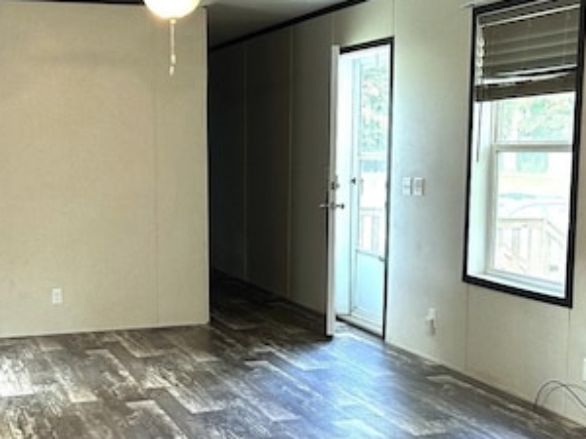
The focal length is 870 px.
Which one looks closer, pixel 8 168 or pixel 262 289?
pixel 8 168

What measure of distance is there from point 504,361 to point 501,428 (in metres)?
0.71

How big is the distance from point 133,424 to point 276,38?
452cm

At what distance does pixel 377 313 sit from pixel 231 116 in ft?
10.3

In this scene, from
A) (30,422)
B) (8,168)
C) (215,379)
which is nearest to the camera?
(30,422)

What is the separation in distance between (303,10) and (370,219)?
1.76 metres

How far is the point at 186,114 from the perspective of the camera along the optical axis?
258 inches

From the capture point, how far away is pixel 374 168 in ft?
22.5

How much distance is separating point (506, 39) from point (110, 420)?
298 centimetres

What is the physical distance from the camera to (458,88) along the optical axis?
5.37 m

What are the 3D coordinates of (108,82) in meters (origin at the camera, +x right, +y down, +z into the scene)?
(-1.35, -1.00, 6.32)

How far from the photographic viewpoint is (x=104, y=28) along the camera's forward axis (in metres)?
6.30

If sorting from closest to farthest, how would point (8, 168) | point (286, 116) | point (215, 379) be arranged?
1. point (215, 379)
2. point (8, 168)
3. point (286, 116)

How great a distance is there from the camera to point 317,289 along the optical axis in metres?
7.24

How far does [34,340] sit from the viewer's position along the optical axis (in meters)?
6.12

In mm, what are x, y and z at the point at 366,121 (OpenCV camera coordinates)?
(565, -758, 6903)

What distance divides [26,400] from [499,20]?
3375 mm

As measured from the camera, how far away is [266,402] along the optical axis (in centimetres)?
471

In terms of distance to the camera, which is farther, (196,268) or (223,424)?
(196,268)

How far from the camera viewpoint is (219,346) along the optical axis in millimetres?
6034

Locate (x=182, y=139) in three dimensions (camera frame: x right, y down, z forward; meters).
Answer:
(-0.84, -0.60, 6.57)

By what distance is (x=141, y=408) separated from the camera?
14.9ft

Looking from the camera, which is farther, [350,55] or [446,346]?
[350,55]
